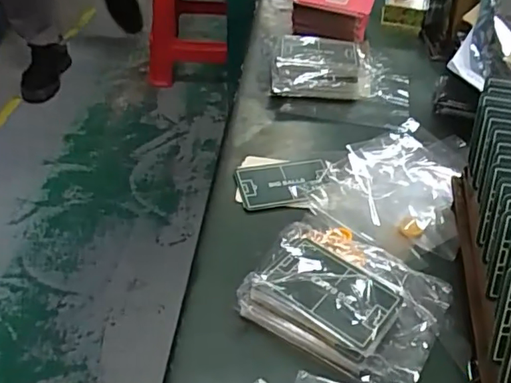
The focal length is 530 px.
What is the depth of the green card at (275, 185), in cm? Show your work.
Endpoints: (234, 175), (327, 166)
True size ≈ 8.2 cm
Apparent size = √((327 - 234)² + (175 - 166)²) = 93 px
Distance from the camera = focal length × true size / apparent size = 530 × 8.2 / 93 = 46.7 cm
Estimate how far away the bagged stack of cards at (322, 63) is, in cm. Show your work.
Endpoints: (271, 65), (374, 72)
True size ≈ 11.3 cm
Apparent size = √((374 - 271)² + (72 - 65)²) = 103 px
Distance from the camera = focal length × true size / apparent size = 530 × 11.3 / 103 = 58.1 cm
